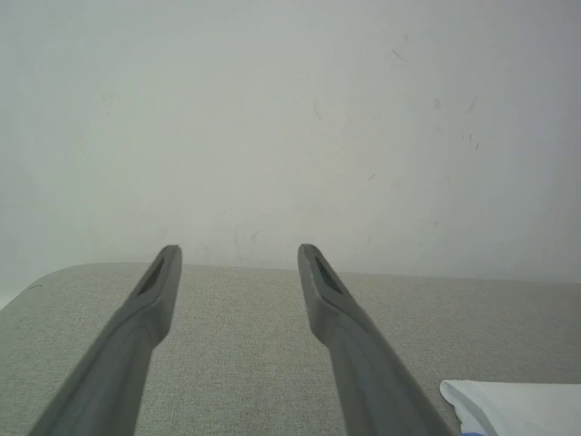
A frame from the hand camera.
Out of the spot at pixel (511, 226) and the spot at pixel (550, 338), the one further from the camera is the spot at pixel (511, 226).
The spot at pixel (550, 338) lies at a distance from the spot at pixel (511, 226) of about 0.340 m.
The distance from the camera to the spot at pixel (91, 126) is 0.484 m.
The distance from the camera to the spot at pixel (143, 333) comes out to 0.072 m.
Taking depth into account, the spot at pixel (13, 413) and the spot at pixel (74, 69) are 0.494 m apart.
